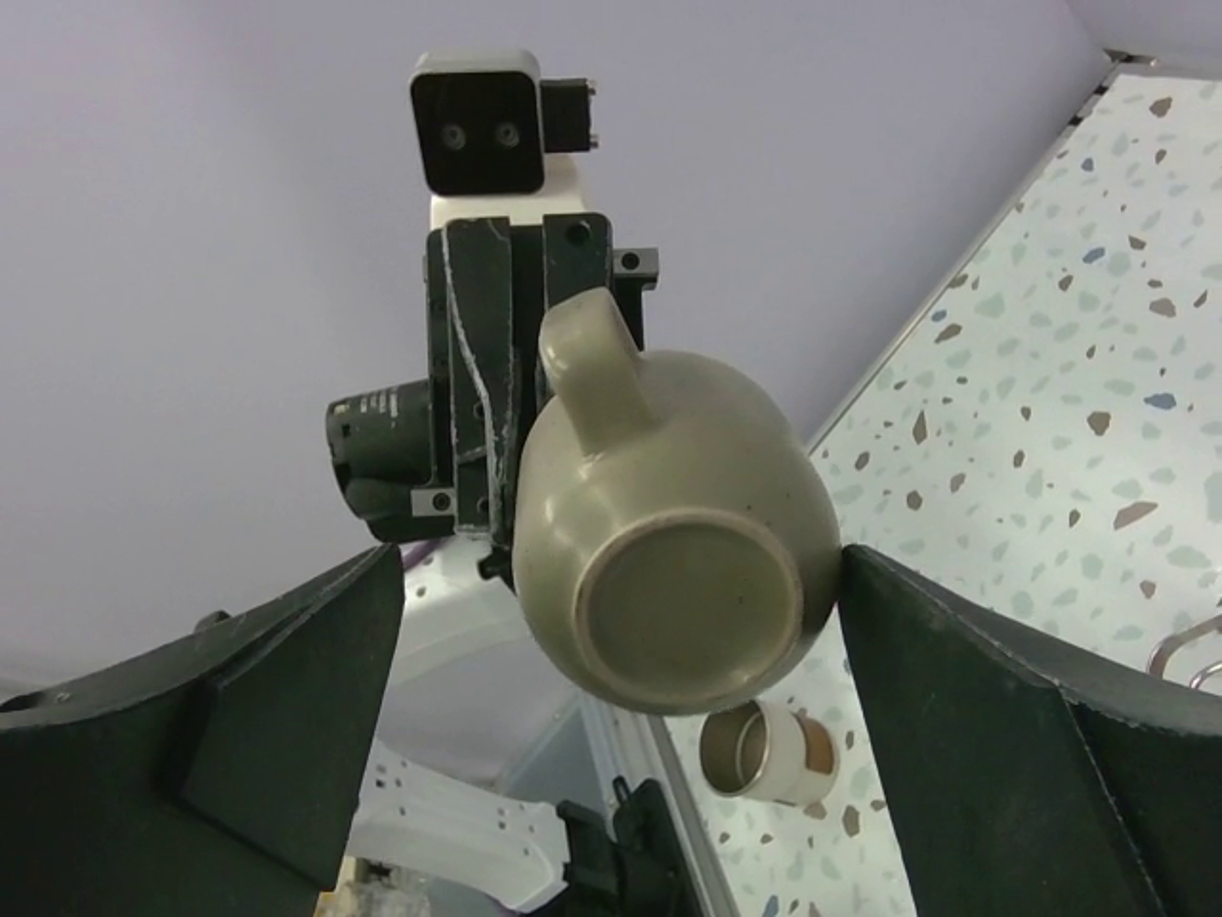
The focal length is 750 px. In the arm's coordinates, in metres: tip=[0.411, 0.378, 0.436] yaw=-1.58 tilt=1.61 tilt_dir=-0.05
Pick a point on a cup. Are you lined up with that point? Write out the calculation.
Cup: at (766, 753)
Where the gripper would land if it went straight down: (619, 560)
Offset right in the picture ≈ -0.250 m, after correcting for the viewing angle (in raw pixels, the point is right of the landing spot)
Offset up in the picture ≈ 0.125 m, after correcting for the viewing angle (in raw pixels, the point is below the landing spot)
Picture right, in the arm's axes = (cos(yaw), sin(yaw)) = (cos(-1.58), sin(-1.58)) = (-0.009, -1.000)
Picture up, in the arm's axes = (-sin(yaw), cos(yaw)) = (1.000, -0.009)
Move = offset right · picture right + offset up · picture up = -0.250 · (-0.009, -1.000) + 0.125 · (1.000, -0.009) = (0.127, 0.249) m
Goal = tip + move = (0.411, 0.378) + (0.127, 0.249) = (0.538, 0.627) m
Distance to move = √(0.127² + 0.249²) = 0.280 m
Lined up (within 0.02 m)? 0.280 ≥ 0.02, so no
